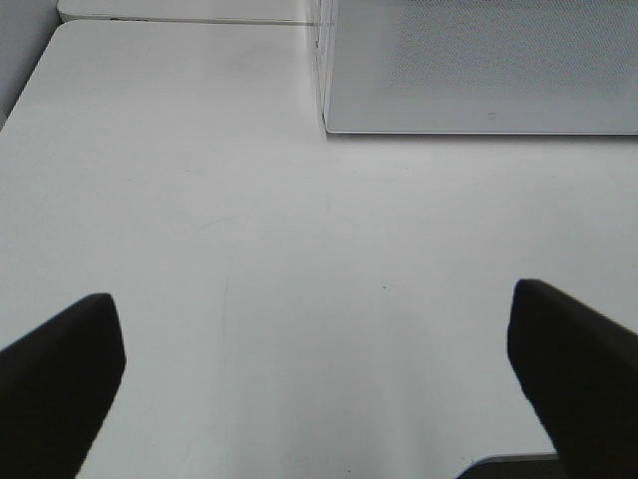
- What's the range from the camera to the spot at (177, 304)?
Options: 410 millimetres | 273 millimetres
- 410 millimetres
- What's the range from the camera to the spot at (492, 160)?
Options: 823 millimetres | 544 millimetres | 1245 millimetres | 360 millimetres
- 544 millimetres
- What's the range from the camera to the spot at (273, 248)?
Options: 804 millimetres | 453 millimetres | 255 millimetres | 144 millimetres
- 453 millimetres
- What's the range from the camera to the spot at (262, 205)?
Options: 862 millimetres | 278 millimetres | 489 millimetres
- 489 millimetres
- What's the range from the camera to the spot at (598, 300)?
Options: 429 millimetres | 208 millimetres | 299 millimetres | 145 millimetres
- 429 millimetres
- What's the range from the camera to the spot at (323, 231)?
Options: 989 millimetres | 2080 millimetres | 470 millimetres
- 470 millimetres
